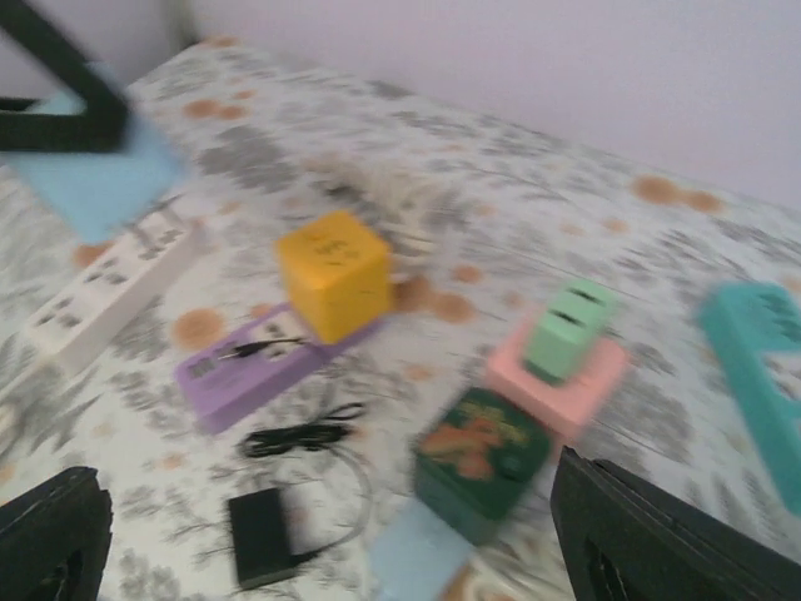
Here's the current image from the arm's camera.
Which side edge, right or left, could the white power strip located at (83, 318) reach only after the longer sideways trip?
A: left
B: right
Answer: B
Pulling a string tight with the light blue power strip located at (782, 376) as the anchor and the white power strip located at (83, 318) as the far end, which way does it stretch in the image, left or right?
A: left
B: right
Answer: A
